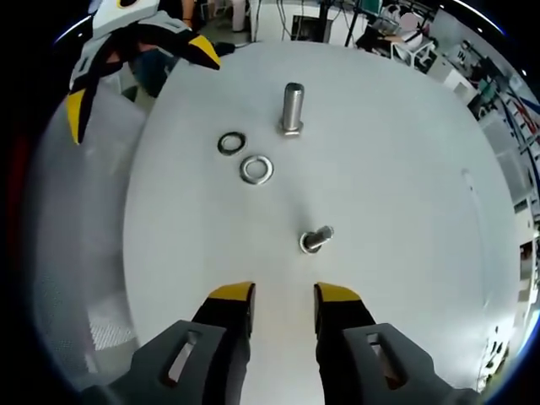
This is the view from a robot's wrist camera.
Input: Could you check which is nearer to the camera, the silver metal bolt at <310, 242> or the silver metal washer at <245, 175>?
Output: The silver metal bolt
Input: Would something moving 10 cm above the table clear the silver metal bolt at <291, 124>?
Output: Yes
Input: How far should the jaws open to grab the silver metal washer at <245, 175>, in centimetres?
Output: 3.5 cm
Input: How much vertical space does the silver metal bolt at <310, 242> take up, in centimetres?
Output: 5.9 cm
